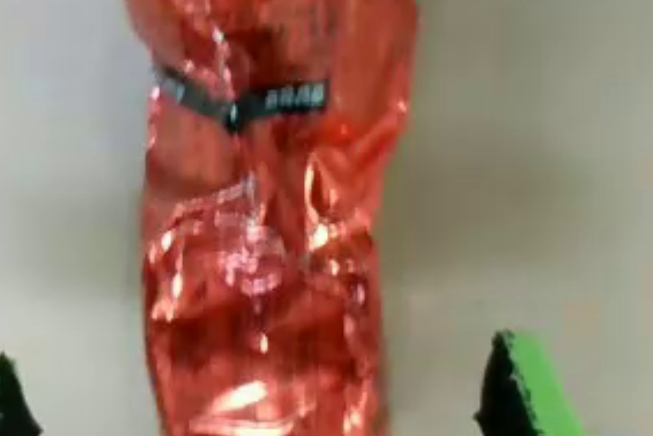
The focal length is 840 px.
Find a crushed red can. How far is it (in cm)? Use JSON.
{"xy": [273, 12], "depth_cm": 12.5}
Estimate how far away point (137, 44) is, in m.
0.177
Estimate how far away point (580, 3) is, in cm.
16.6
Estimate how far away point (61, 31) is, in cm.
17.7
